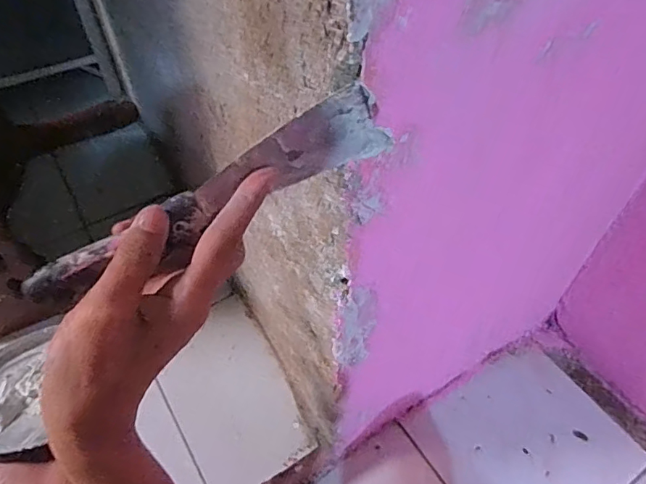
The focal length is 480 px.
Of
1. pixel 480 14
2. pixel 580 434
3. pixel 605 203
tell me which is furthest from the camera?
pixel 580 434

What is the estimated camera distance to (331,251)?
365 millimetres

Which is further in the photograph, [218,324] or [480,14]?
[218,324]

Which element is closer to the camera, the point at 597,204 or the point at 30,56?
the point at 597,204

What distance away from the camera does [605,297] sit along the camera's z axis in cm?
82.7

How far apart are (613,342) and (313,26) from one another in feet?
2.720

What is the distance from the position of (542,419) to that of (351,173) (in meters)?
0.701

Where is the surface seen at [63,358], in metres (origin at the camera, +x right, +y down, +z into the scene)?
(-0.114, 0.051, 0.210)

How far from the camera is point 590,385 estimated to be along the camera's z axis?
86.7cm

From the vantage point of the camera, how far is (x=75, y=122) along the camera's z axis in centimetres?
108.4

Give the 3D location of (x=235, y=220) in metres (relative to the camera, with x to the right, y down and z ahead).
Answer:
(-0.045, -0.011, 0.245)

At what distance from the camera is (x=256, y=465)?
665mm

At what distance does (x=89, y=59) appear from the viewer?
1081mm

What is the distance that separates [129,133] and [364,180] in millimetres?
1036

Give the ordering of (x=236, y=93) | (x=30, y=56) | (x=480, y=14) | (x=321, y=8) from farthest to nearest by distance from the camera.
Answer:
1. (x=30, y=56)
2. (x=236, y=93)
3. (x=480, y=14)
4. (x=321, y=8)

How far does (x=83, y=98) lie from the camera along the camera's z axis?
109.0cm

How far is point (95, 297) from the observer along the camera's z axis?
21.4 cm

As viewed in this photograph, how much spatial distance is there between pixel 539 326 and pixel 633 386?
0.173 m

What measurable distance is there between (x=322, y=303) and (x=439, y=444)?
1.566ft

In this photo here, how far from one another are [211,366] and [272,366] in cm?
9.7

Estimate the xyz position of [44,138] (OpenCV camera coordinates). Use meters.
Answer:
(-0.608, -0.226, 1.042)

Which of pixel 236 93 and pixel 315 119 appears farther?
pixel 236 93

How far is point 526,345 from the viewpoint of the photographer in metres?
0.883
